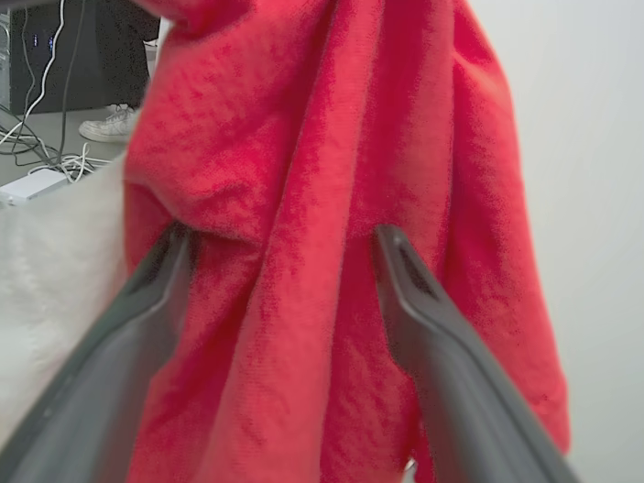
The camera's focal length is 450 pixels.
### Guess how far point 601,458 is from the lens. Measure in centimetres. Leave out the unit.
61.2

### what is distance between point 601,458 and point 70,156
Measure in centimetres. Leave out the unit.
151.6

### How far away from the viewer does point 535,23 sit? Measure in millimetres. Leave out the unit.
504

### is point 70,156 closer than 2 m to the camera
yep

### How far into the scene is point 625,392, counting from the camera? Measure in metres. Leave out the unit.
0.575

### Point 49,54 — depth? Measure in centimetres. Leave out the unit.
146.4

